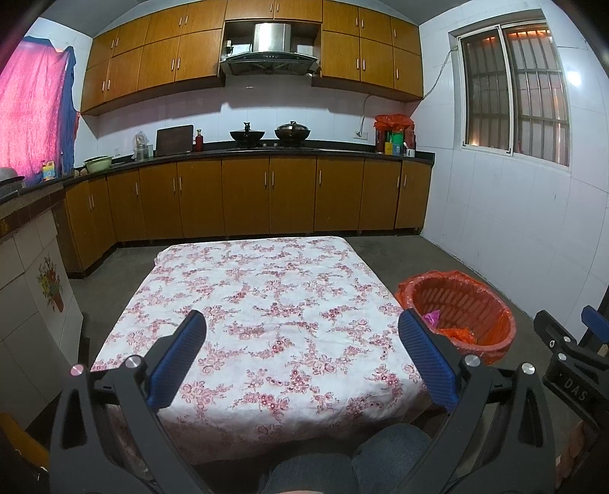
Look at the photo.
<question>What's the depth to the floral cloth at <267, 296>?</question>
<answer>0.446 meters</answer>
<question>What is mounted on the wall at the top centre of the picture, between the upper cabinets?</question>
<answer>A range hood</answer>
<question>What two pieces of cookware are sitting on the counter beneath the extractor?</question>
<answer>Two dark pans</answer>
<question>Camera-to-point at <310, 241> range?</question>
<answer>0.706 meters</answer>
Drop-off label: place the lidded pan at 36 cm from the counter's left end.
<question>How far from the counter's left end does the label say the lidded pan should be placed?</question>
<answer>The label says it should be placed at 36 cm.</answer>
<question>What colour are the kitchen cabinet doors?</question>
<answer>The cabinet doors are brown.</answer>
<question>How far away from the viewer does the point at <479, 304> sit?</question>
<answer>0.463 meters</answer>
